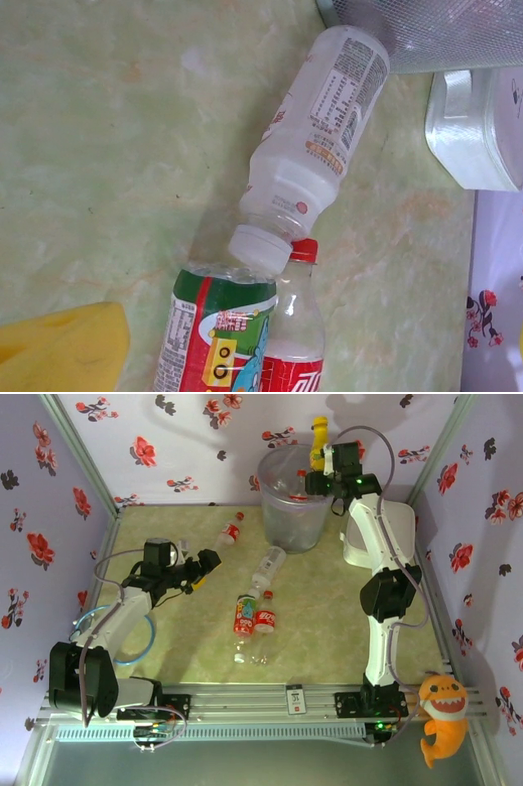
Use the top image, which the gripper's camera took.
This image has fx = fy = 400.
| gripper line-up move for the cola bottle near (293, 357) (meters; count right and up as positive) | [-0.020, -0.162] |
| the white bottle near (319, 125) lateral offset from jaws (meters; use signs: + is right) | -0.004 |
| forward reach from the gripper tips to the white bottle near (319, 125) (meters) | 0.189 |
